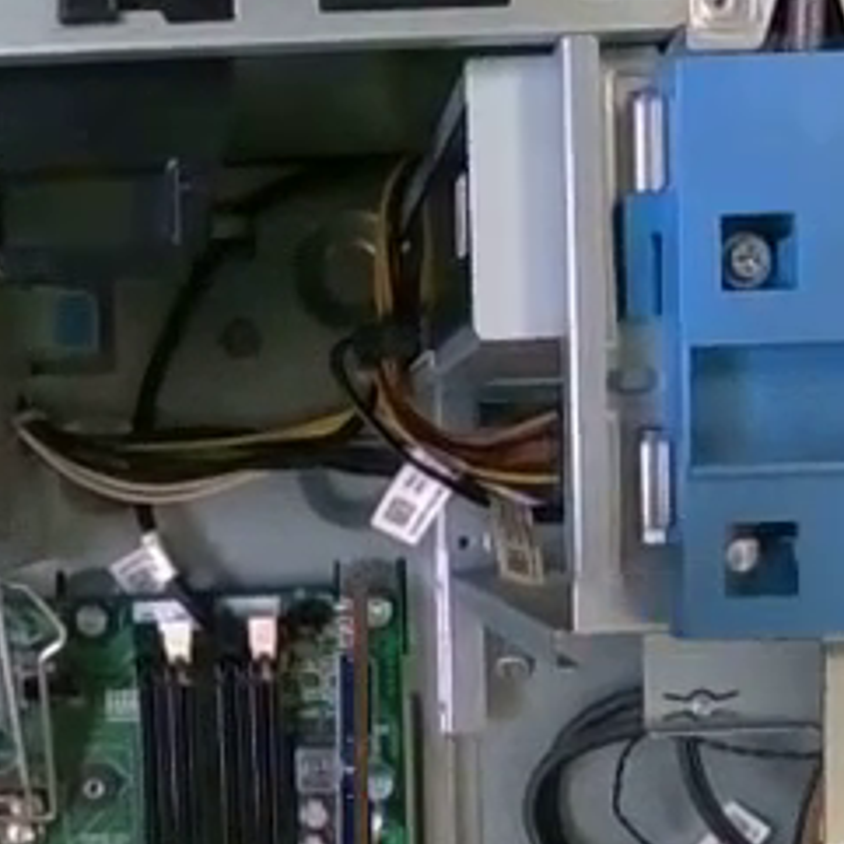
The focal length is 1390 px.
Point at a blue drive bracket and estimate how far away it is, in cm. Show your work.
Pixel: (789, 253)
Edge pixels: (787, 54), (787, 635)
Size in pixels = 635 - 54 = 581 px
Actual size ~ 8.1 cm
Depth = focal length * actual size / size in pixels = 1390 * 8.1 / 581 = 19.4 cm
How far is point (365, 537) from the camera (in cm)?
36.1
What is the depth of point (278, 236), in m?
0.354
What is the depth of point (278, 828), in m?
0.352
